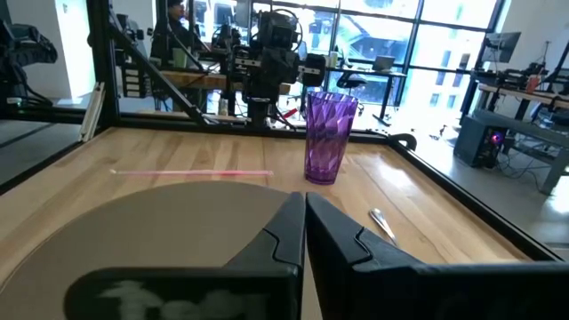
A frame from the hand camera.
Work out where to send the fingers, relative to themselves, to reach the metal fork. In inches, please. Reply in plain English.

To touch the metal fork, the robot must shift its gripper 5.4 inches right, 7.3 inches down and 11.6 inches forward.

